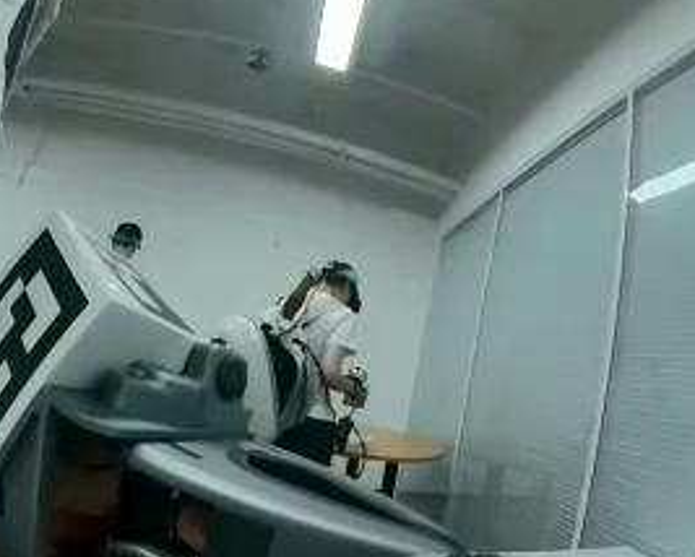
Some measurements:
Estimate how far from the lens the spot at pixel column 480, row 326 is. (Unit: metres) 2.16 m or so.
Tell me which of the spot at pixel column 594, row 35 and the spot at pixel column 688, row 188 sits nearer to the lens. The spot at pixel column 688, row 188 sits closer.
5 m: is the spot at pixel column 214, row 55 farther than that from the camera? no
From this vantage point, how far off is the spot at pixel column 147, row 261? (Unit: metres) It's about 3.28 m away.
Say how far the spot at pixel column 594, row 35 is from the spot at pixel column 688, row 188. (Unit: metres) Around 1.34 m.
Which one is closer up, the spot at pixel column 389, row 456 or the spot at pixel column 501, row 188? The spot at pixel column 389, row 456 is closer.
